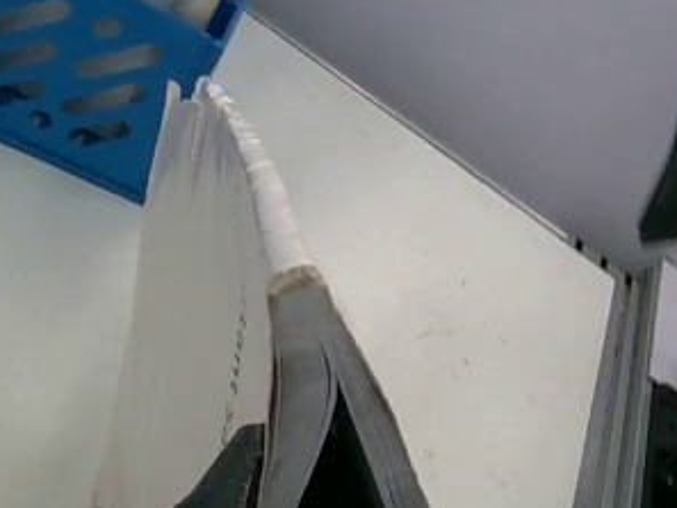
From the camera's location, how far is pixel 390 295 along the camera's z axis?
0.641 metres

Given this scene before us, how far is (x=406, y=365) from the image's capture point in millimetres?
599

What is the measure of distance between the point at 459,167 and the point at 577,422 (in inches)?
10.55

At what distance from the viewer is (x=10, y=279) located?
48.2 cm

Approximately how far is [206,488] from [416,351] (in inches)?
20.05

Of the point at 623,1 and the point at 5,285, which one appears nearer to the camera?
the point at 5,285

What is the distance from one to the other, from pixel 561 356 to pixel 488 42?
301 millimetres

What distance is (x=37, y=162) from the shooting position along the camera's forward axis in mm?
552

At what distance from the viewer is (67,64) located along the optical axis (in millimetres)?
515

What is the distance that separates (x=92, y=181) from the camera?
0.562m

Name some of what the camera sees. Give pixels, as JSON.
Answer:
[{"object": "booklet", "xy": [213, 317]}]

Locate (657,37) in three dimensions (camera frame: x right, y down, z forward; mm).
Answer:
(270, -182, 783)

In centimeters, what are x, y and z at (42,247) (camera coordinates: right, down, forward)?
(-16.9, -0.3, 50.9)

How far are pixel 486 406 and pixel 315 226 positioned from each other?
0.176 m

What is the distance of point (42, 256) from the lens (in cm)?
50.5

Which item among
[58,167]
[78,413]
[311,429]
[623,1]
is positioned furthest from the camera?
[623,1]

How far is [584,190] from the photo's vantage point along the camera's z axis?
2.855 ft

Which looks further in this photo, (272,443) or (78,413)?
(78,413)
